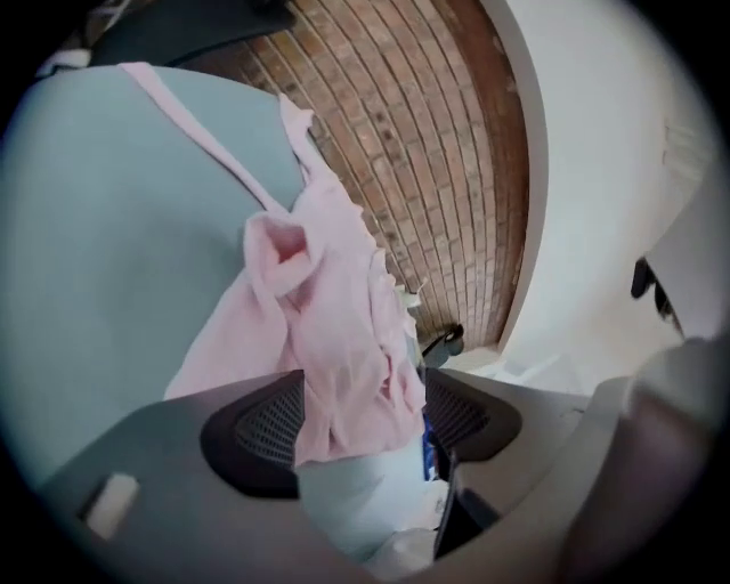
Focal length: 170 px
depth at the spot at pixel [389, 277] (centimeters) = 69.7
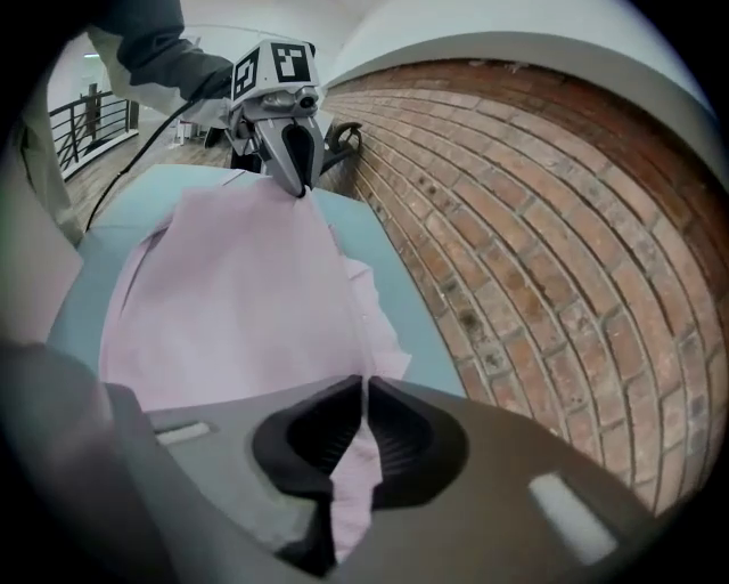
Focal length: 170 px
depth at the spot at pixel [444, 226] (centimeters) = 40.0
